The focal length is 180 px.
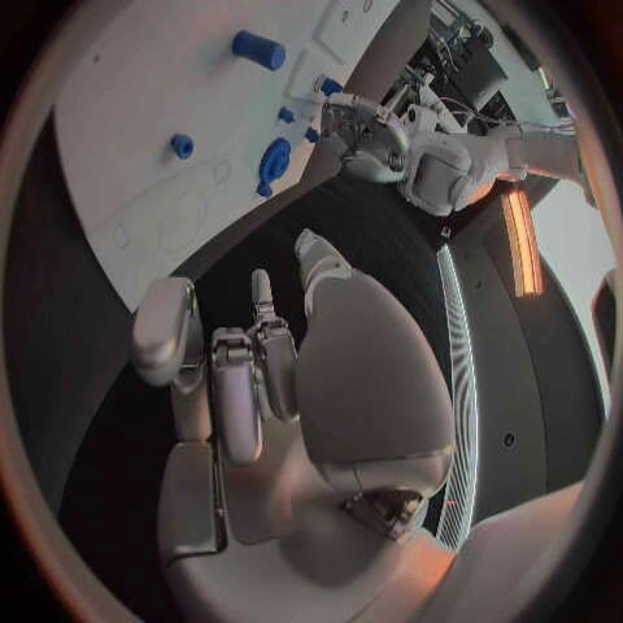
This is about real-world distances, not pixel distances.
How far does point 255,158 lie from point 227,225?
0.09 metres

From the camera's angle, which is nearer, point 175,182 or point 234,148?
point 175,182

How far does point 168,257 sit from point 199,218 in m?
0.05

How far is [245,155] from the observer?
17.3cm

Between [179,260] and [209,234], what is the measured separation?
51mm

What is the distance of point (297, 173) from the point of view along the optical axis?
34.5 cm

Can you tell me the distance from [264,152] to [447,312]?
84.92 inches

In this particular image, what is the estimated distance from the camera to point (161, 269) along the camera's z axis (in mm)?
159

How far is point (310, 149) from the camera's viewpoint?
31.0 centimetres

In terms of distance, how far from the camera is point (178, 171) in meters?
0.10

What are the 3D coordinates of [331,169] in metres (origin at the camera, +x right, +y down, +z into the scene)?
(0.091, -0.413, 0.555)

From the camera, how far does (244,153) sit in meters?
0.17

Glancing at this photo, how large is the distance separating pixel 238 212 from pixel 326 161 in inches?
14.22

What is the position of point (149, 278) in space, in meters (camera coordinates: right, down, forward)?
(-0.174, -0.029, 0.147)

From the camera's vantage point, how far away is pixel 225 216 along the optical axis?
22.0 cm

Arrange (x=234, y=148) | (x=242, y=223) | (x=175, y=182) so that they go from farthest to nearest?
(x=242, y=223), (x=234, y=148), (x=175, y=182)

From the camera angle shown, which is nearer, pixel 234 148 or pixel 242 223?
pixel 234 148

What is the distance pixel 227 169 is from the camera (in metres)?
0.16

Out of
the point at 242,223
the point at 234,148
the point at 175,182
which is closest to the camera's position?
the point at 175,182

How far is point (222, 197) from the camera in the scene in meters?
0.19

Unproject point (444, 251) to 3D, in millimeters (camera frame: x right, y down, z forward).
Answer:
(2231, -772, 2244)

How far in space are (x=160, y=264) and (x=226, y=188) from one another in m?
0.11
